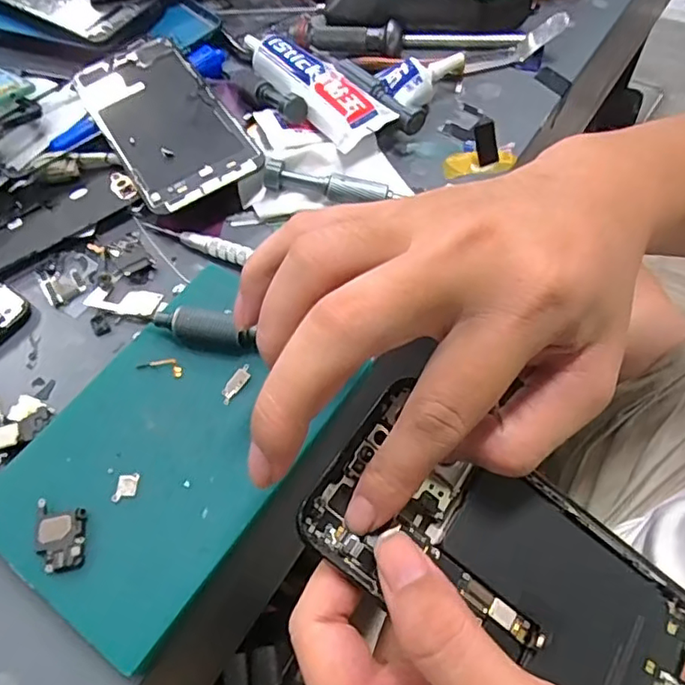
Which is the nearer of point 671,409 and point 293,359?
point 293,359

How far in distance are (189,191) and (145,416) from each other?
0.458 ft

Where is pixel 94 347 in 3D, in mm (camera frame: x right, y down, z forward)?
(-133, 3, 311)

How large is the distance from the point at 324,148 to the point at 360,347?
0.23 meters

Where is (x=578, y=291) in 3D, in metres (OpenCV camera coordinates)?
(0.072, -0.016, 0.176)

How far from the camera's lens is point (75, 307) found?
32.3 cm

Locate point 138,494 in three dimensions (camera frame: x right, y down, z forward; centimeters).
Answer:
(-8.9, 6.6, 25.3)

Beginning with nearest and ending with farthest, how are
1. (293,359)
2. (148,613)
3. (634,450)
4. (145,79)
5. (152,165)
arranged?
(293,359) < (148,613) < (152,165) < (145,79) < (634,450)

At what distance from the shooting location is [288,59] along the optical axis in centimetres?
38.1

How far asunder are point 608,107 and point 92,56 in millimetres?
746

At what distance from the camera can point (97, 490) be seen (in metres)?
0.25

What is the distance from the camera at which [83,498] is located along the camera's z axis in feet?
0.82

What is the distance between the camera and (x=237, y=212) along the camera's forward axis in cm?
35.2

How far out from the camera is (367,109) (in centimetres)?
35.8

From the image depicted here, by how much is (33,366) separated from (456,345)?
236 mm

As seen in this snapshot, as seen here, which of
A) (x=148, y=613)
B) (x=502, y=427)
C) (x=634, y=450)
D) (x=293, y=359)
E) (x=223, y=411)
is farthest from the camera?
(x=634, y=450)

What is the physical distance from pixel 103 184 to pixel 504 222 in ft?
0.91

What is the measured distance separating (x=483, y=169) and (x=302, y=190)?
114 millimetres

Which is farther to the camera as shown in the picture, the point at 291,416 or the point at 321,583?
the point at 321,583

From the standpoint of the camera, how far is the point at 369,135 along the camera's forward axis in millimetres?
358

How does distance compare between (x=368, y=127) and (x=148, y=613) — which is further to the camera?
(x=368, y=127)

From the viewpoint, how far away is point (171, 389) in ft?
0.91

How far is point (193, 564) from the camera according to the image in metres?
0.24
